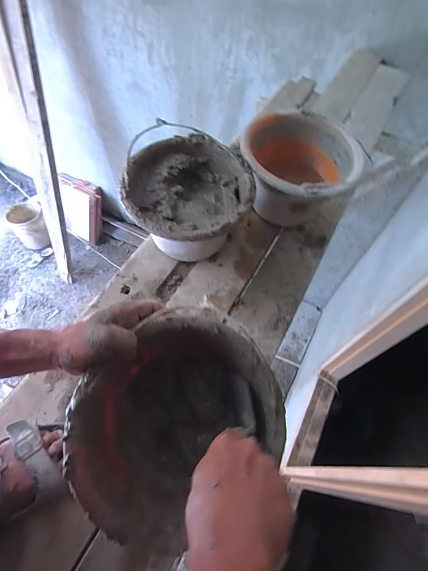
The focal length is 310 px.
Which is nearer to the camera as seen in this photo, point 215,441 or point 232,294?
point 215,441

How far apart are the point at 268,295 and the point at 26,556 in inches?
22.11

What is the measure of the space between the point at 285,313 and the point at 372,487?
1.572ft

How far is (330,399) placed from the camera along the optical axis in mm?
1661

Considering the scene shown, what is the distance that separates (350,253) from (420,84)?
112.8 cm

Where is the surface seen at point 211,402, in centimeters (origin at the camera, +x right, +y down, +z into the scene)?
(-0.4, 17.0, 44.8)

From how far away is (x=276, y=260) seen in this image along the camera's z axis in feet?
2.304

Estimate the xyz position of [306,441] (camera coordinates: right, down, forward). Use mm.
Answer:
(458, 771, 1532)

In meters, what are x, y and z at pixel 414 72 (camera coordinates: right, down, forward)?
(0.851, -0.902, 1.315)

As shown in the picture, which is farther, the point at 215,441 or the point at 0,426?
the point at 0,426

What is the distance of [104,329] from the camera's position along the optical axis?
337mm

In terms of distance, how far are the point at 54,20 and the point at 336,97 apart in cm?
193.1

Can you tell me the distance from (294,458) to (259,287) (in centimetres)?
119.3

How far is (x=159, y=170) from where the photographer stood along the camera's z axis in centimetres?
62.6

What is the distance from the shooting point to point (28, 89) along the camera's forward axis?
2003 mm

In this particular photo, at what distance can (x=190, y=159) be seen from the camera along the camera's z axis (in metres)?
0.660

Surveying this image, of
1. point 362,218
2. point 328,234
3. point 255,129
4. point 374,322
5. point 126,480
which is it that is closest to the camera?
point 126,480

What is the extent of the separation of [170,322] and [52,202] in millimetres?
2504

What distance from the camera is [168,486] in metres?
0.405

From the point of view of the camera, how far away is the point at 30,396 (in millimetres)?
527

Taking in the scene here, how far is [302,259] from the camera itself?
0.720 meters

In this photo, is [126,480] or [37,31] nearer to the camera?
[126,480]

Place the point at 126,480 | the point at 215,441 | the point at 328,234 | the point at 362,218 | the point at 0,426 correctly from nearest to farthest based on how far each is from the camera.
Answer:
the point at 215,441 < the point at 126,480 < the point at 0,426 < the point at 328,234 < the point at 362,218
